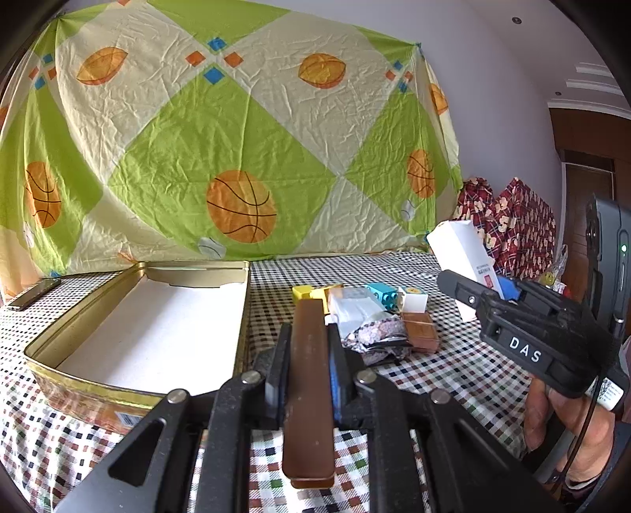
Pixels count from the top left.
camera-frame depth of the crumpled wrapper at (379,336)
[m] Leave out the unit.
0.19
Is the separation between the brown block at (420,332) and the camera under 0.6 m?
yes
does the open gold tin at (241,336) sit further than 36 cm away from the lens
no
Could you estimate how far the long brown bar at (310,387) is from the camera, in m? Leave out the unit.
0.08
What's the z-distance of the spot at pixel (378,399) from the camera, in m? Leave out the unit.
0.07
